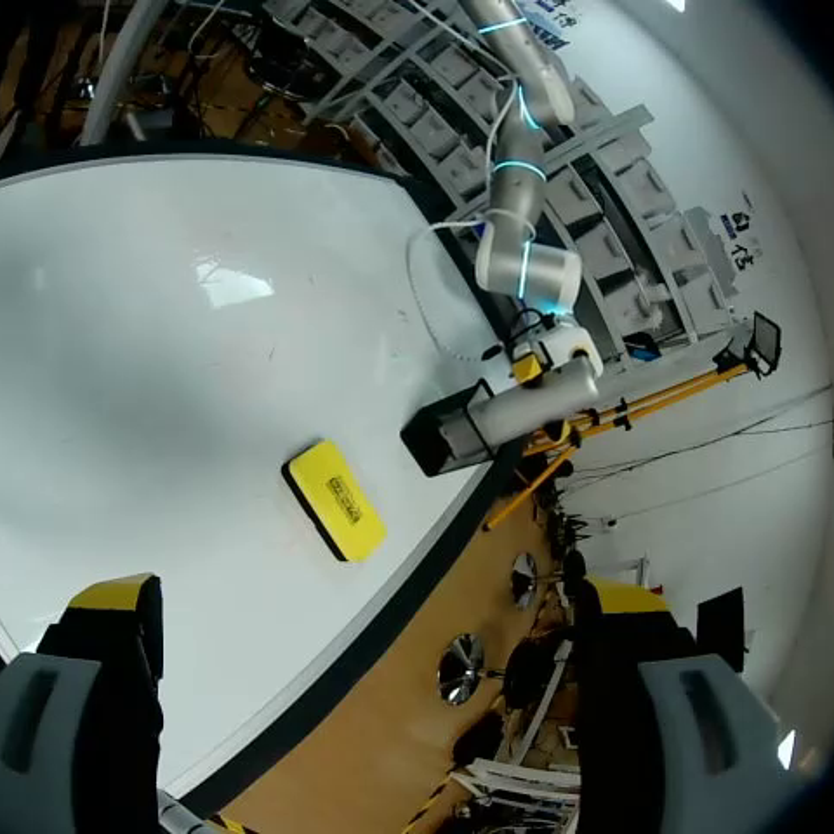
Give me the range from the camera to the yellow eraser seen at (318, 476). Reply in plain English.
The yellow eraser seen at (318, 476) appears at a camera distance of 312 mm.
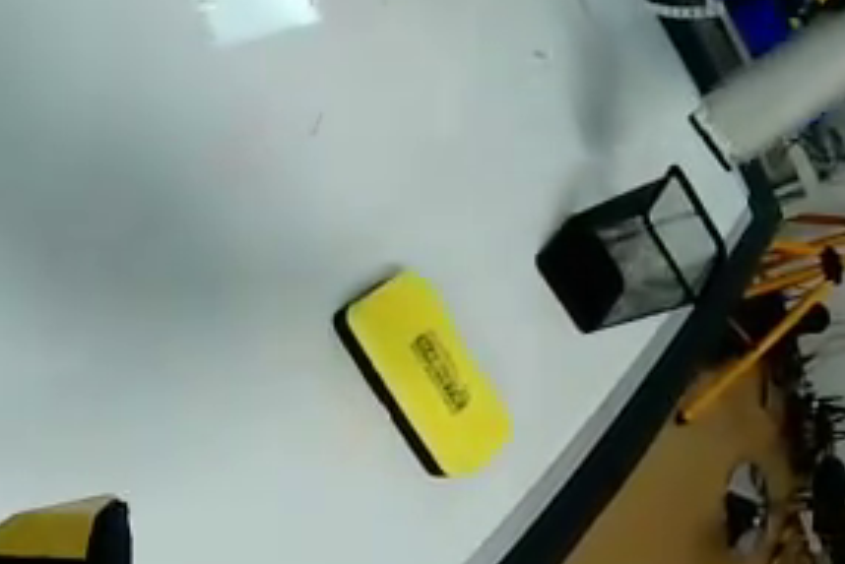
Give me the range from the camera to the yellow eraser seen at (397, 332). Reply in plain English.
The yellow eraser seen at (397, 332) appears at a camera distance of 312 mm.
